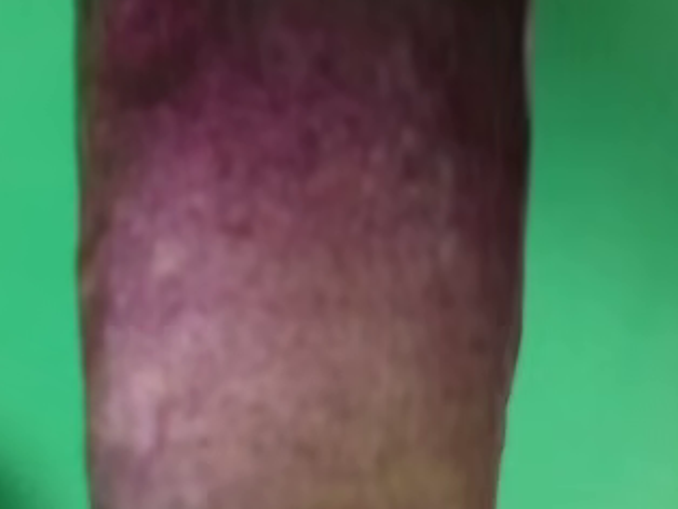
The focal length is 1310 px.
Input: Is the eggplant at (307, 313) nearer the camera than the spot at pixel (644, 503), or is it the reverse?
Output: eggplant at (307, 313)
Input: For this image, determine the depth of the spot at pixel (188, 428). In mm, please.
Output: 78
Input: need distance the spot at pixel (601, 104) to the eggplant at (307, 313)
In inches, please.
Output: 13.0
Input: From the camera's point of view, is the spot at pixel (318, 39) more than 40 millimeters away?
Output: Yes
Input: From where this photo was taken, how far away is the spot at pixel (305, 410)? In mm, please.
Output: 78
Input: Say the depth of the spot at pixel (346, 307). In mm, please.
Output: 79
